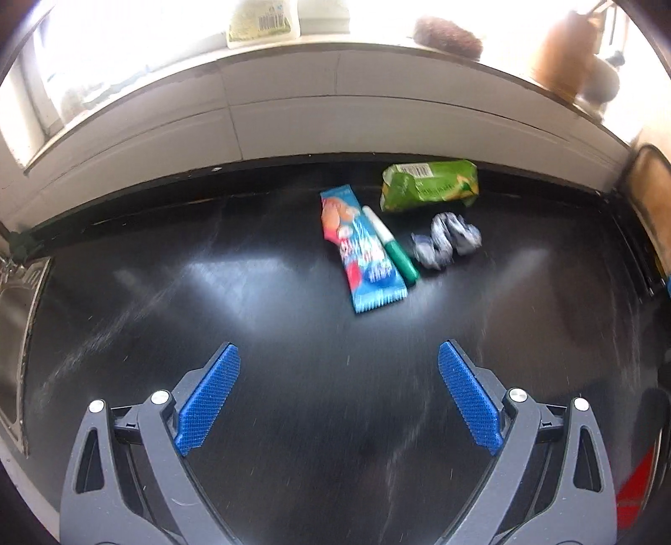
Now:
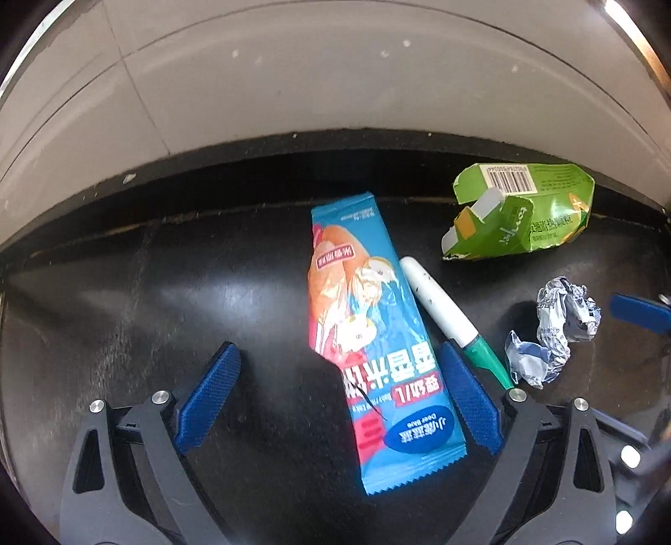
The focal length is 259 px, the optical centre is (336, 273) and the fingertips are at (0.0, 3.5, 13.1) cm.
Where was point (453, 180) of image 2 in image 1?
[383, 173]
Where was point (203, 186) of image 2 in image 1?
[260, 177]
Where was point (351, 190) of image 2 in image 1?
[340, 183]
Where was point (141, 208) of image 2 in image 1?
[214, 187]
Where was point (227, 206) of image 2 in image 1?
[272, 189]
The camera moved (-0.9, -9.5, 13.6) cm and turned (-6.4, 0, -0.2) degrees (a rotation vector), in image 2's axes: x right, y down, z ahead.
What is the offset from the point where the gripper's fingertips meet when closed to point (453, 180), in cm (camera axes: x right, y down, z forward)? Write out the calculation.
In image 1: (383, 173)
Lens distortion: too large to triangulate
Depth ≈ 14.6 cm
Right of the camera ≈ 7.4 cm
Down from the camera ≈ -5.9 cm
From the fingertips = (right, down, depth) − fingertips = (7.4, -5.9, 14.6) − (0.0, 3.5, 13.1) = (7.4, -9.4, 1.5) cm
Is that point where the fingertips would close? no
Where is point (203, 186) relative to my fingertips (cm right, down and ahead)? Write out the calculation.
In image 1: (260, 177)
Lens distortion: too large to triangulate
Depth ≈ 13.7 cm
Right of the camera ≈ -8.2 cm
Down from the camera ≈ -5.4 cm
From the fingertips = (right, down, depth) − fingertips = (-8.2, -5.4, 13.7) − (0.0, 3.5, 13.1) = (-8.2, -8.9, 0.6) cm
Is that point where the fingertips would close? no
